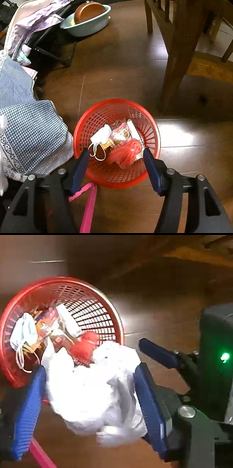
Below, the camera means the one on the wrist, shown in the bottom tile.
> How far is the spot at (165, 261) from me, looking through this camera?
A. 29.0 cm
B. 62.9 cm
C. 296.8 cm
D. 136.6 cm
B
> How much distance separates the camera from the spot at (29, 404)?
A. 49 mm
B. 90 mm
B
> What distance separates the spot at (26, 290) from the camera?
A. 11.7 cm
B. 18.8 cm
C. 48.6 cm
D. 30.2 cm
D
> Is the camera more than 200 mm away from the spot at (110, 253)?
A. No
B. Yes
B
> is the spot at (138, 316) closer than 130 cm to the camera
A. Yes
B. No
A
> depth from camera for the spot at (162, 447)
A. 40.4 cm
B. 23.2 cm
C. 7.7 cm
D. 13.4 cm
C
